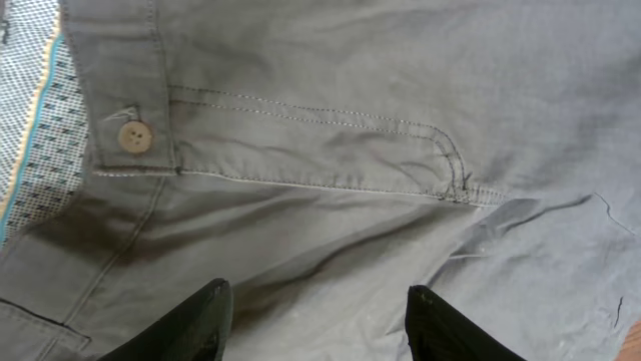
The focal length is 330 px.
To reach the grey fabric at (411, 130), the hand has to go right.
Looking down the gripper's axis, the fingertips are behind the grey fabric at (411, 130) by 5.1 in.
The vertical component of the grey fabric at (411, 130)'s offset from the gripper axis, in the wrist image, is 0.4 in up.
